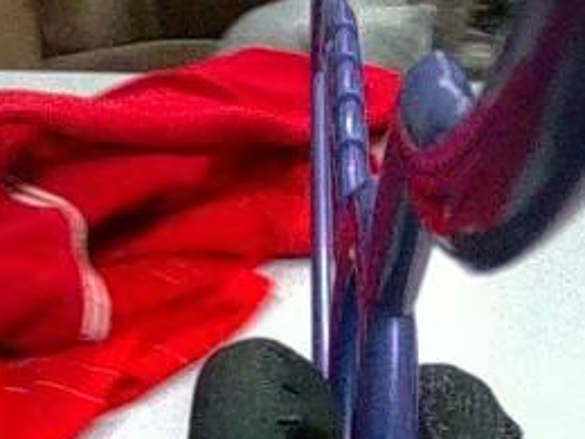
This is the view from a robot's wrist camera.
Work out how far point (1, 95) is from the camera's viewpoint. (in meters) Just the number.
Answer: 0.367
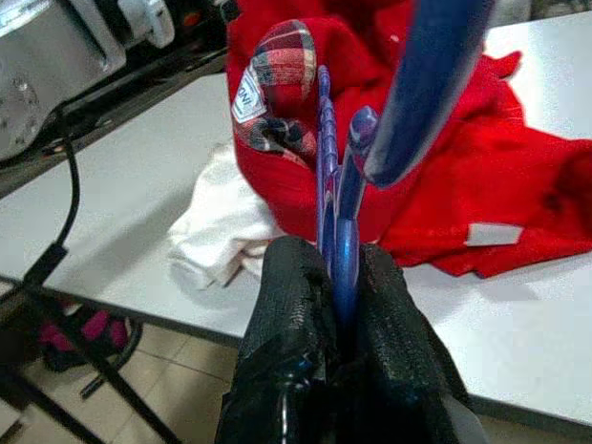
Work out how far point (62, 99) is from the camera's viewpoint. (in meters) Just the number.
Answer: 0.215
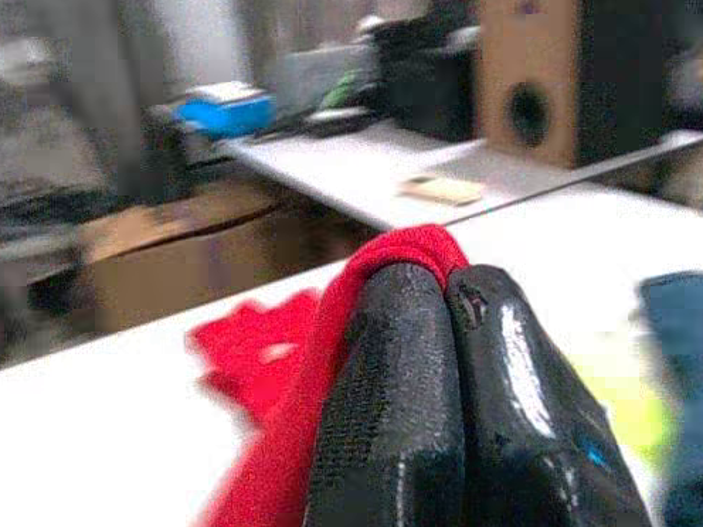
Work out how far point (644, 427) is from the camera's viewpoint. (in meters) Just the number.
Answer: 0.325
